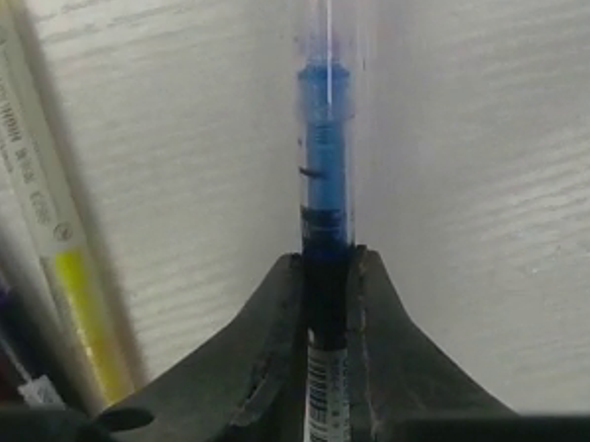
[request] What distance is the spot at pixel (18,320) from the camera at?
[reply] 17.0 cm
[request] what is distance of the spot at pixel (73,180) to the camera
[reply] 16.4 cm
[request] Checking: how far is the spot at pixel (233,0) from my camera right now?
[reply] 15.2 cm
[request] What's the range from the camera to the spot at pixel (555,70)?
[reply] 15.2 cm
